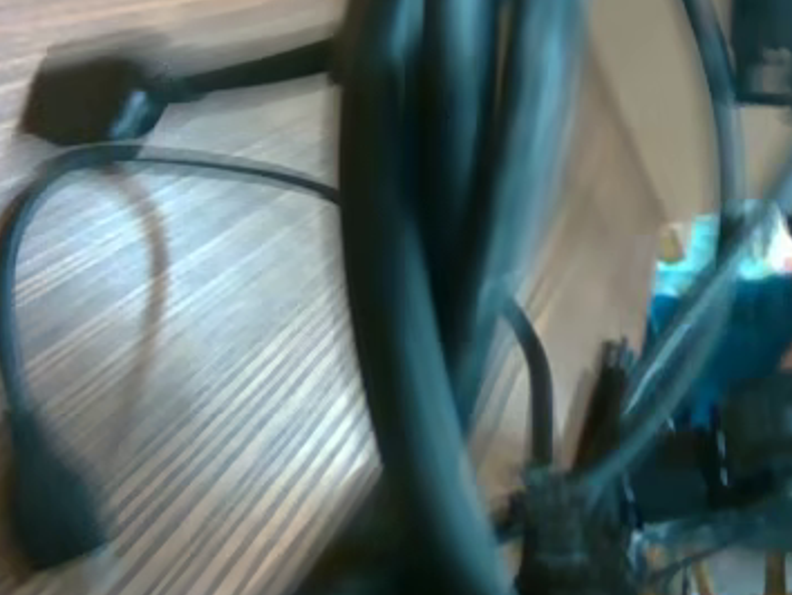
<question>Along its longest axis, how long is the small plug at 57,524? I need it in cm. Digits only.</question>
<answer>4.2</answer>
